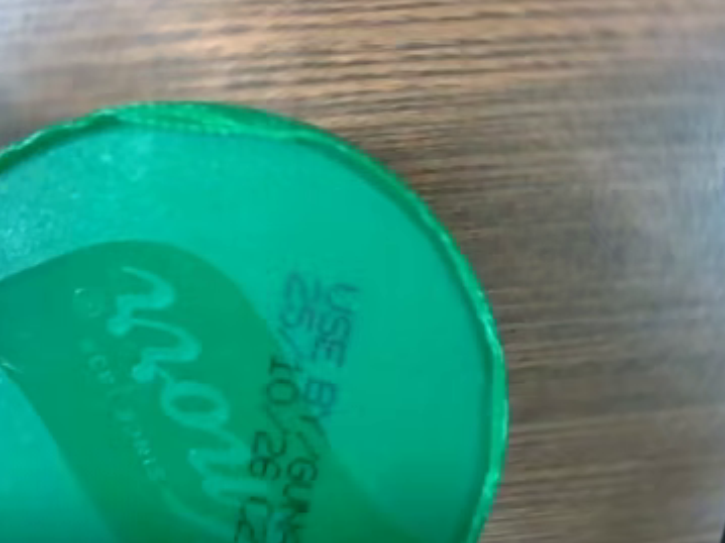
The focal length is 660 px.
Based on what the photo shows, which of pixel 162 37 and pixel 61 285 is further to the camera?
pixel 162 37

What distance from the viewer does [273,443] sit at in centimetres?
7.0

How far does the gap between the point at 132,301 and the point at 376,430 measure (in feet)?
0.10

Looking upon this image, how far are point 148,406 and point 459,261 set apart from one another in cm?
3.6

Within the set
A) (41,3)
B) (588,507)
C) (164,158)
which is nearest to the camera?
(164,158)

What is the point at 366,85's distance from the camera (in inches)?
5.75

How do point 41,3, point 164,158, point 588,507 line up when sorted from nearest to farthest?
point 164,158 → point 41,3 → point 588,507

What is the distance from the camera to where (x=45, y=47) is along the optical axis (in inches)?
5.64

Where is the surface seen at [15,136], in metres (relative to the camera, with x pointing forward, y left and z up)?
(0.146, 0.075, 0.029)

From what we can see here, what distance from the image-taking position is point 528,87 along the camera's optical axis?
0.482ft

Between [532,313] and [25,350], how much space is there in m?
0.12

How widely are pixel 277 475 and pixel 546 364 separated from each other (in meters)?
0.10

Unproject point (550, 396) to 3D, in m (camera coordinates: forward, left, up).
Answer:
(0.158, -0.046, -0.031)

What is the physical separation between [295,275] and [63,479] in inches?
1.26

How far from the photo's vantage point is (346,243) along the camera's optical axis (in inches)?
2.73

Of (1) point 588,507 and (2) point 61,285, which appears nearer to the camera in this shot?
(2) point 61,285

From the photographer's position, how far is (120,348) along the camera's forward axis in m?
0.07

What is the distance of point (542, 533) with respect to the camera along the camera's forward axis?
0.539ft

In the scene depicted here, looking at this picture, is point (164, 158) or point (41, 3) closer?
point (164, 158)

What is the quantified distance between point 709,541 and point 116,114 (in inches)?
6.96

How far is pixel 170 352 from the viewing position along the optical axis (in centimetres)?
6.9

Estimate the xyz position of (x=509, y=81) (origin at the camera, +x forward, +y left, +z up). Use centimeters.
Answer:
(14.7, -3.3, 4.2)

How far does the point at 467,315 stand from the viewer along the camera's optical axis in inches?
2.78
